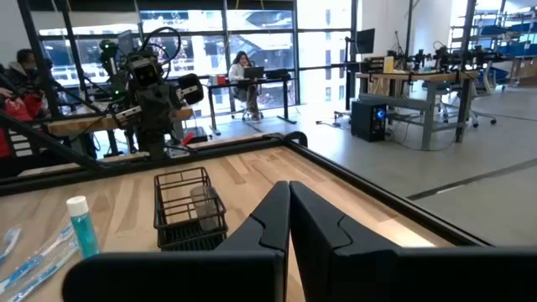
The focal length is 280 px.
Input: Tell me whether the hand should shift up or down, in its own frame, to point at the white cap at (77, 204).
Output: Down
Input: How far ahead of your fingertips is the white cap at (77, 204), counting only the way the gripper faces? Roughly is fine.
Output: ~21 cm
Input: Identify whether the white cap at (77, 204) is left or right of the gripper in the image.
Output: Left
